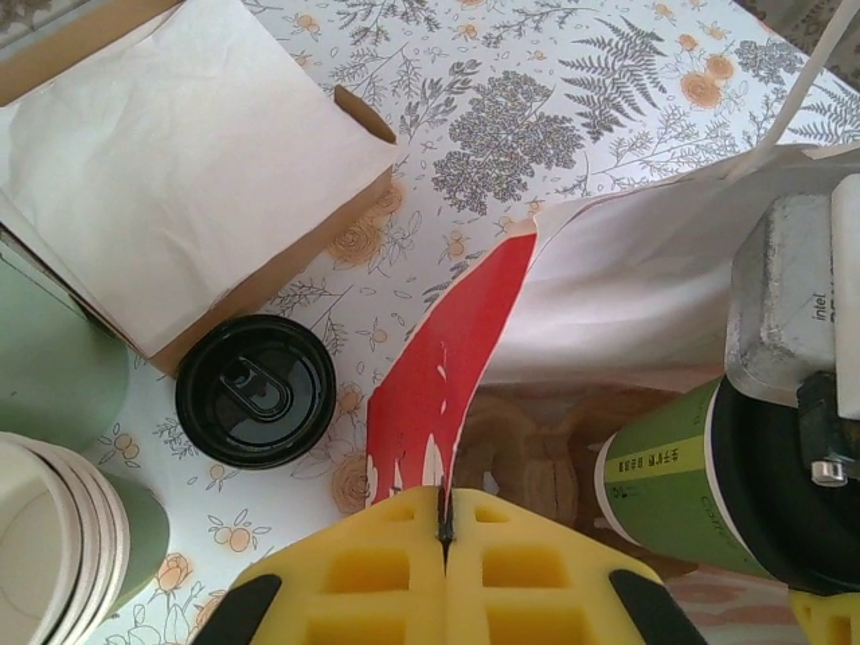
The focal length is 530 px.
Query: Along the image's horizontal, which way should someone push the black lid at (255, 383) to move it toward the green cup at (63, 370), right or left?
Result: left
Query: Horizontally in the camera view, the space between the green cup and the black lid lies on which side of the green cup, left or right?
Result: right
